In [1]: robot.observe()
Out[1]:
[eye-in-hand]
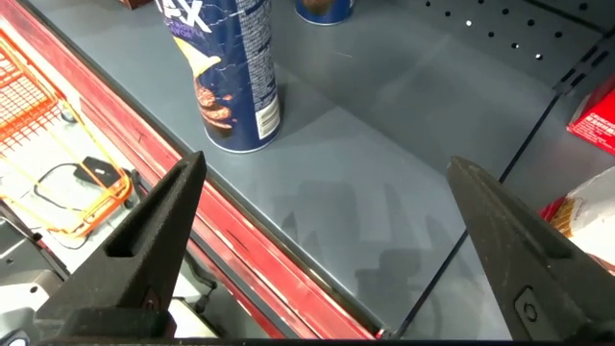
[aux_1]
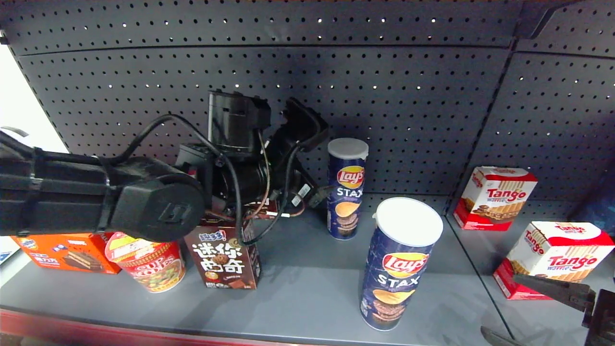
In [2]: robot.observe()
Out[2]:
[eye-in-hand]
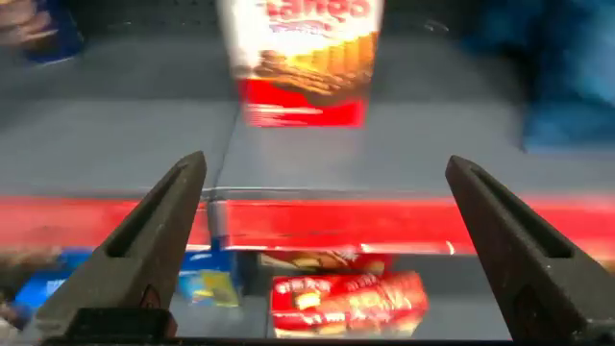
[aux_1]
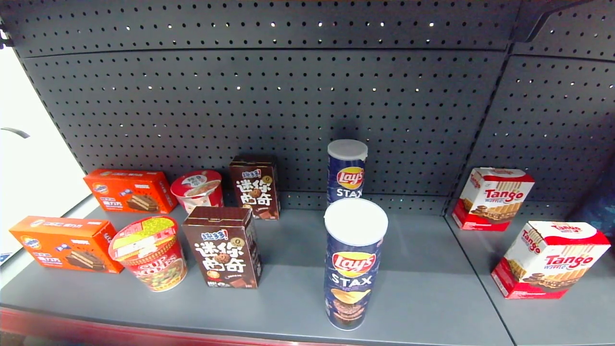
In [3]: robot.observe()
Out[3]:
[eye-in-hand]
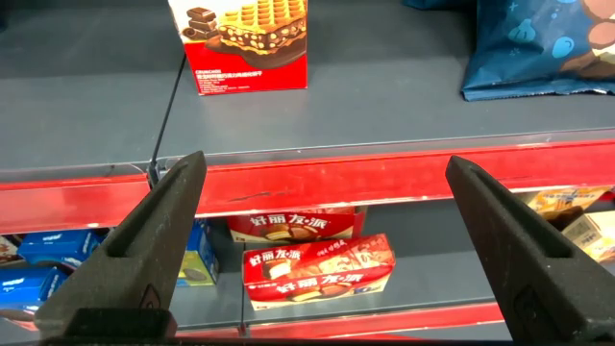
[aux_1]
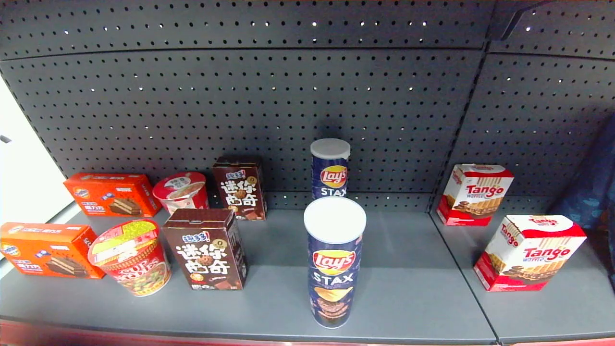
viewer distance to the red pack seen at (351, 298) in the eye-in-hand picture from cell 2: 483 mm
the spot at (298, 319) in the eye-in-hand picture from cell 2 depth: 481 mm
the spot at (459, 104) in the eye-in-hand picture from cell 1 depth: 295 mm
